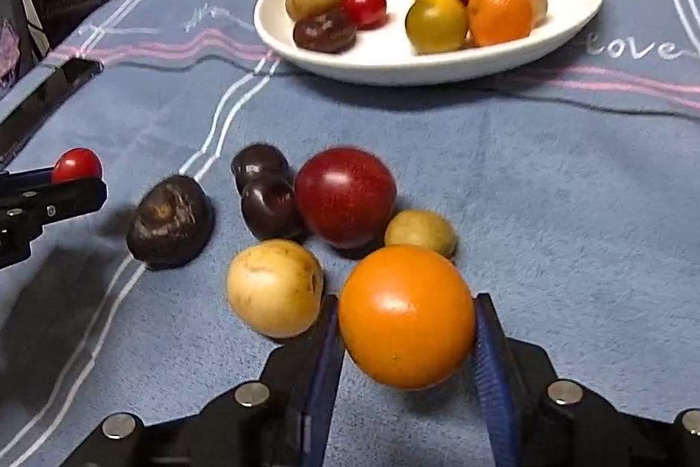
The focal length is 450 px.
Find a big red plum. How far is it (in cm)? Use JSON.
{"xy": [345, 197], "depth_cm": 17.0}
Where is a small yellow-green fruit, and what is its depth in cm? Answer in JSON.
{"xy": [421, 231], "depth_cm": 16.9}
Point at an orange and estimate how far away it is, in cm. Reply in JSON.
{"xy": [405, 316], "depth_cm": 9.9}
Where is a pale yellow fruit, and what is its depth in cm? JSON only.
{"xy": [275, 289], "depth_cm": 14.9}
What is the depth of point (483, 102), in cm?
24.5
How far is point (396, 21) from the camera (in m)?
0.315
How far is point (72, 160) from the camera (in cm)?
18.6
